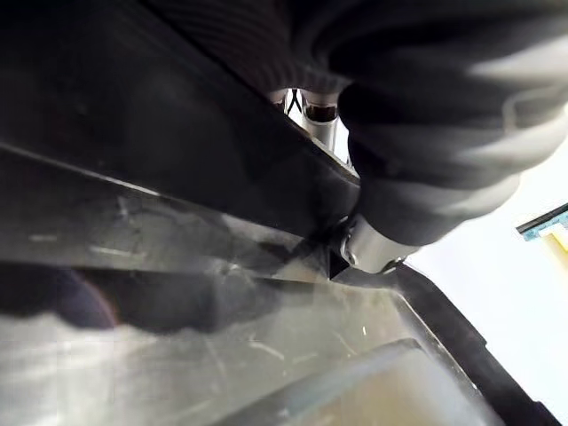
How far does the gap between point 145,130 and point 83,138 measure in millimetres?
24

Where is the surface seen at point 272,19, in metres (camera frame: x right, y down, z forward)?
(-0.005, -0.057, 0.076)

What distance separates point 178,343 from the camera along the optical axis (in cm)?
11.3

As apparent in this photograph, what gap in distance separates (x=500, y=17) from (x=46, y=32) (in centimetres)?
12.5

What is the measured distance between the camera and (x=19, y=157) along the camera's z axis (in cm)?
11.1

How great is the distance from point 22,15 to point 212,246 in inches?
4.21

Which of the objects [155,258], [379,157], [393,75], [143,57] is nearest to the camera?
[393,75]

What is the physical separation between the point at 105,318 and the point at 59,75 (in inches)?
3.51

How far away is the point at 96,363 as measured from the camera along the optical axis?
3.59 inches

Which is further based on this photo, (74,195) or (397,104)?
(74,195)

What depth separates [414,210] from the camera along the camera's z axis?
0.083 metres

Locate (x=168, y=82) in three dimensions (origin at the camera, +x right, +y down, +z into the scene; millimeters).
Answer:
(-50, -60, 113)

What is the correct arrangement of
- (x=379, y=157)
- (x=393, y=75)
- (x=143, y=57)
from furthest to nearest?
(x=143, y=57) > (x=379, y=157) > (x=393, y=75)

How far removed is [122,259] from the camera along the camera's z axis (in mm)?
116

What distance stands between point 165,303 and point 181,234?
37 mm

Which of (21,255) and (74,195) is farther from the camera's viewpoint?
(74,195)

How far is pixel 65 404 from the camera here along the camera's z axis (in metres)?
0.079

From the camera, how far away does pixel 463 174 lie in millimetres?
65

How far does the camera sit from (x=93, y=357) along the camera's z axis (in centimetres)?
9.1

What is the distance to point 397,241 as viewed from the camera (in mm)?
108

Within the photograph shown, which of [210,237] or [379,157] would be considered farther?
[210,237]

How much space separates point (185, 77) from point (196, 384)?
0.403ft

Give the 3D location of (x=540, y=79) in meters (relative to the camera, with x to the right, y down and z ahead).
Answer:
(0.046, -0.028, 0.051)
